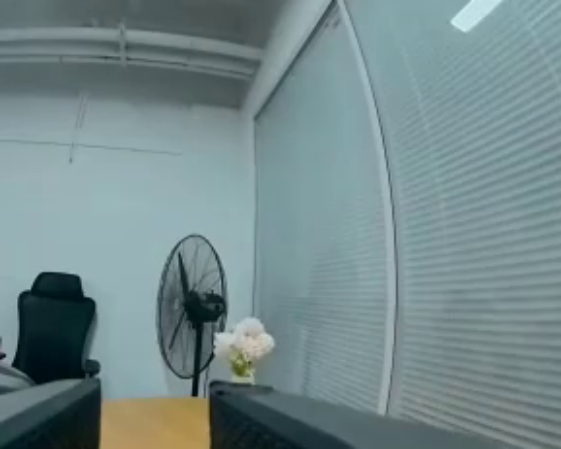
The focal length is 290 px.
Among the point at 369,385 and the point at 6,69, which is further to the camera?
the point at 6,69

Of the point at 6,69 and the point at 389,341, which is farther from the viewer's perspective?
the point at 6,69

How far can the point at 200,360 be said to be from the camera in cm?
150.8

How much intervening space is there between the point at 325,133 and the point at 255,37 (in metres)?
1.436

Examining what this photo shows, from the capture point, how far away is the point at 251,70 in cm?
220.2

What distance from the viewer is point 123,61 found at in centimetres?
177.6

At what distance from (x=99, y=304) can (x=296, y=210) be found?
4.633 feet

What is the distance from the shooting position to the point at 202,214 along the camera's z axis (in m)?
2.131

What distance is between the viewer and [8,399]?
0.051 metres

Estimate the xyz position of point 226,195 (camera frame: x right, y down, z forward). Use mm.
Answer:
(-405, -227, 2247)

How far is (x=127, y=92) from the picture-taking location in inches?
83.71

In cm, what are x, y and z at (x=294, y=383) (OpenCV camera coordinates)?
(10.4, 73.3, 132.5)

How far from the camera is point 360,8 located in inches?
45.04

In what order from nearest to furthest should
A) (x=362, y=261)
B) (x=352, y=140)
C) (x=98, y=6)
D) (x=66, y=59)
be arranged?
(x=362, y=261), (x=352, y=140), (x=66, y=59), (x=98, y=6)

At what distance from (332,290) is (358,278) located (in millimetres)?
150

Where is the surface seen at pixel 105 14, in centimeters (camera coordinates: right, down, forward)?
(-132.8, -189.8, 192.4)

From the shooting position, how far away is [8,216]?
4.838 feet

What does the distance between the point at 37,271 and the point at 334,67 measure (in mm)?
2171

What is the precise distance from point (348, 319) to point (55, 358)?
5.560ft

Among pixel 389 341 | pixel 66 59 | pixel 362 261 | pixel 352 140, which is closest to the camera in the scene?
pixel 389 341

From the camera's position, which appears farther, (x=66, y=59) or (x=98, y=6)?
(x=98, y=6)

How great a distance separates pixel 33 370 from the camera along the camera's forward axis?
1.240 m

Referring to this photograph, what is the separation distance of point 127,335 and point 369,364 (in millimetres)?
1533
